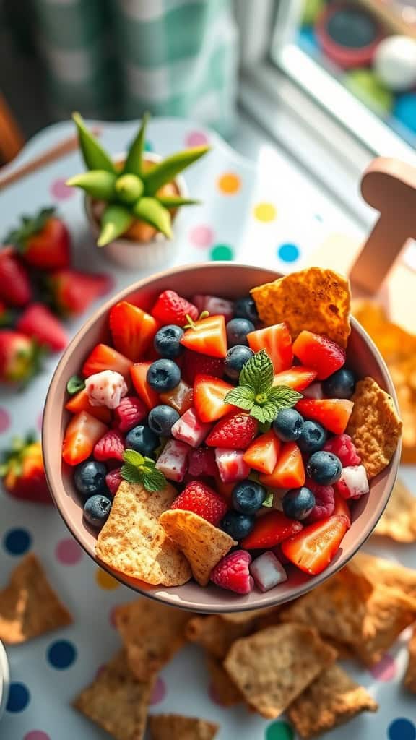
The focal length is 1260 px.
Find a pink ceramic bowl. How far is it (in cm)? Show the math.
Location: (63, 475)
Endpoints: (102, 306), (318, 582)
Span in pixels = √((318 - 102)² + (582 - 306)²) = 350 px
True span ≈ 17.6 cm
Distance from the camera = focal length × true span / span in pixels = 1260 × 17.6 / 350 = 63.4 cm
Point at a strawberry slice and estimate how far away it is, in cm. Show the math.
Location: (315, 545)
Endpoints: (292, 562), (346, 521)
Span in pixels = √((346 - 292)² + (562 - 521)²) = 68 px
True span ≈ 3.3 cm
Distance from the camera = focal length × true span / span in pixels = 1260 × 3.3 / 68 = 61.1 cm
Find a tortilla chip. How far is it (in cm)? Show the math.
Location: (276, 665)
Endpoints: (237, 686), (324, 643)
Span in pixels = √((324 - 237)² + (686 - 643)²) = 97 px
True span ≈ 5.2 cm
Distance from the camera = focal length × true span / span in pixels = 1260 × 5.2 / 97 = 67.5 cm
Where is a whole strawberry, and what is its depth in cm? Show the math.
Location: (42, 241)
Endpoints: (22, 220), (68, 266)
Span in pixels = √((68 - 22)² + (266 - 220)²) = 65 px
True span ≈ 3.9 cm
Distance from the camera = focal length × true span / span in pixels = 1260 × 3.9 / 65 = 75.6 cm
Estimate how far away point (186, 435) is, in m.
0.616
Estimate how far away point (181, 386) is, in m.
0.636
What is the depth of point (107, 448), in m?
0.628
